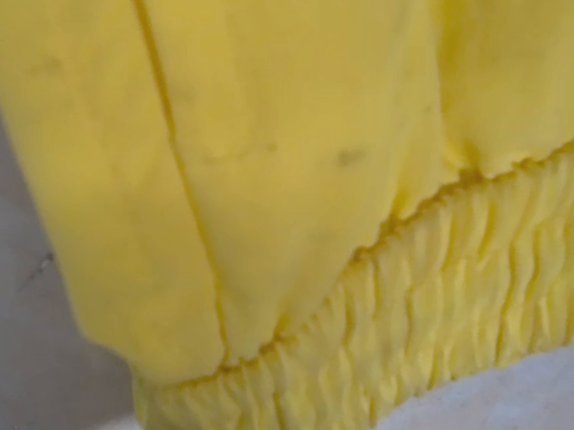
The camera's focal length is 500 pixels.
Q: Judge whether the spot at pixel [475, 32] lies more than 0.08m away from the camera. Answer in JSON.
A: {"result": true}
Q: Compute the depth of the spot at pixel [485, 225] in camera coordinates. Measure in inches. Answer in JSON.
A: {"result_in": 4.4}
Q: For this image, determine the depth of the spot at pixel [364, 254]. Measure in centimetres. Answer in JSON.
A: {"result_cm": 9.9}
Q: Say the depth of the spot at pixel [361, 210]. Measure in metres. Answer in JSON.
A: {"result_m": 0.090}
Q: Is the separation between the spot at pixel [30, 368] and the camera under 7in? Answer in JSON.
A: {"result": true}
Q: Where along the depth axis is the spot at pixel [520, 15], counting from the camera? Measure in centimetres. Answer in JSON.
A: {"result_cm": 10.0}
